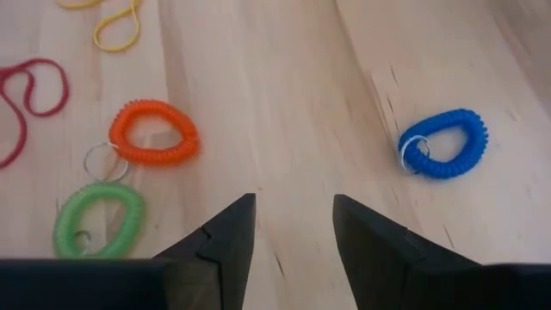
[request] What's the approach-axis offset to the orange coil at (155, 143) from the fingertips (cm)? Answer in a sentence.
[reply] Along the gripper's pointing direction, the orange coil at (155, 143) lies ahead of the fingertips by 7.8 cm.
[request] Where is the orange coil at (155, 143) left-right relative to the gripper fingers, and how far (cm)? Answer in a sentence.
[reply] The side-to-side move that centers the gripper on the orange coil at (155, 143) is 8.8 cm to the left.
